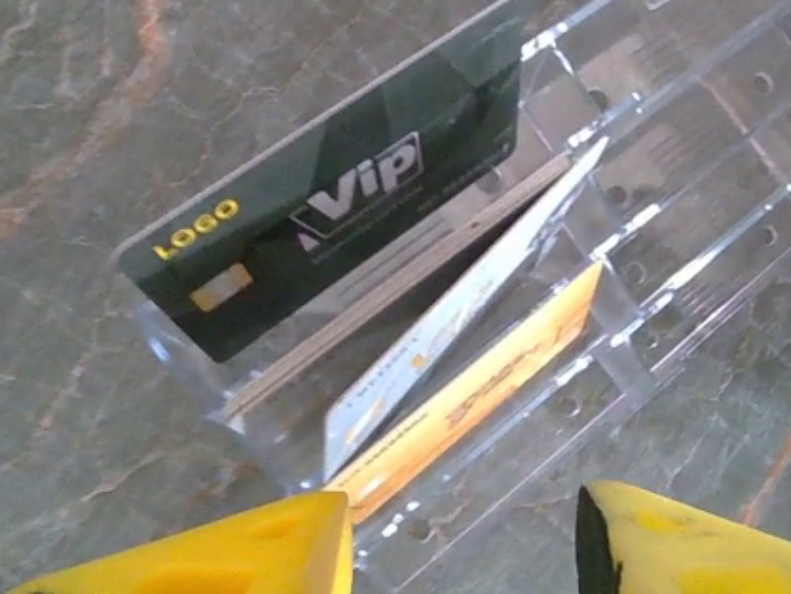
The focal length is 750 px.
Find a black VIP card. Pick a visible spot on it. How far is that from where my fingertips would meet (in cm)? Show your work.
Where the fingertips would meet: at (459, 523), depth: about 9.4 cm
Black VIP card: at (251, 249), depth: about 13.8 cm
Ahead = object depth - fingertip depth = 13.8 - 9.4 = 4.4 cm
Right of the fingertips: about -3.8 cm
Down from the fingertips: about -3.4 cm
Straight-line distance = sqrt(ahead^2 + right^2 + down^2) = sqrt(4.4^2 + (-3.8)^2 + (-3.4)^2) = 6.7 cm
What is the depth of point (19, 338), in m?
0.22
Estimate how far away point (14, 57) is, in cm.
22.6
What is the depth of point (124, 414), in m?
0.22
